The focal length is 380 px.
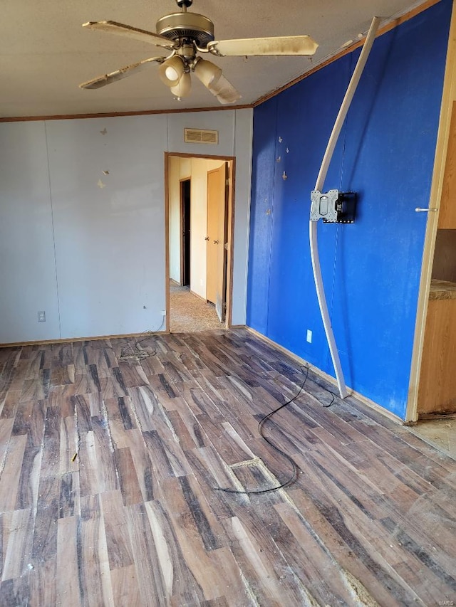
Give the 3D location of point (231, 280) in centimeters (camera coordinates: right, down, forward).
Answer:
(4, -30, 495)

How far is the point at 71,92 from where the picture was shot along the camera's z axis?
128 inches

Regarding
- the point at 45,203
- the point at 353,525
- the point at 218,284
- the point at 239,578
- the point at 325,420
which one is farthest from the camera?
the point at 218,284

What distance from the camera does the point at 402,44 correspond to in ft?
8.21

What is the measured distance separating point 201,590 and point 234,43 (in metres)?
2.28

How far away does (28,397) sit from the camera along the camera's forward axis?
299 centimetres

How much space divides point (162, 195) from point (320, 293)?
7.84 ft

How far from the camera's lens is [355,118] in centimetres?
292

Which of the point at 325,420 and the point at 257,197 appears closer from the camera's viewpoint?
the point at 325,420

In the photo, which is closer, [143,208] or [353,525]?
[353,525]

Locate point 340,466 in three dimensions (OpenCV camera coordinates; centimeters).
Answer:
(65, 94, 220)

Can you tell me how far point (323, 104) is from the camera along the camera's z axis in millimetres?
3320

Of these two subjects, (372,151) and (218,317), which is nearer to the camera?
(372,151)

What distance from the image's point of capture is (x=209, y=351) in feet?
13.5

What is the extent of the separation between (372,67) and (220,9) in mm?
1224

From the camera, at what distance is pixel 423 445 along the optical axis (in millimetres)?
2416

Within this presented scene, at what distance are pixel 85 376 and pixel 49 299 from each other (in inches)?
52.5

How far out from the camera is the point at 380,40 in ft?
8.71

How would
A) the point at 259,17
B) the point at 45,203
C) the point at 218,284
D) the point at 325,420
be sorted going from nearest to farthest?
the point at 259,17
the point at 325,420
the point at 45,203
the point at 218,284

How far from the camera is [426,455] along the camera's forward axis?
2309 millimetres

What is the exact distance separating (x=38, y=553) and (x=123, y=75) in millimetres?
2268

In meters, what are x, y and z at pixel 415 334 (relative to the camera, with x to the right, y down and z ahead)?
(1.25, 0.20, 2.54)

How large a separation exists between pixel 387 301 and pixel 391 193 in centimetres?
75
